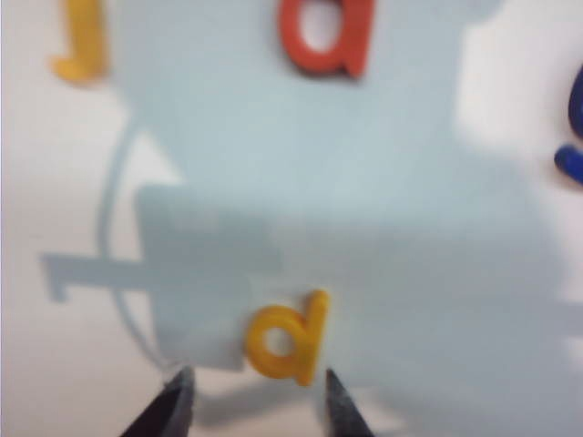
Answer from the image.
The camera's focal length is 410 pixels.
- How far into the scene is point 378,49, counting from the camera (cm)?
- The camera is separated from point 378,49 by 9.7 centimeters.
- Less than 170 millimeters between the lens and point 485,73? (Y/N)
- Y.
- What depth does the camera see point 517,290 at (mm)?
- From where the picture was taken, point 517,290 is about 115 millimeters away.
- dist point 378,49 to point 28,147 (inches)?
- Point 378,49 and point 28,147 are 4.0 inches apart.
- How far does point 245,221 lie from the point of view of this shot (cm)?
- Point 245,221 appears at a camera distance of 11.9 centimeters.
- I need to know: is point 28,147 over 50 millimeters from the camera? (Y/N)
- Y.
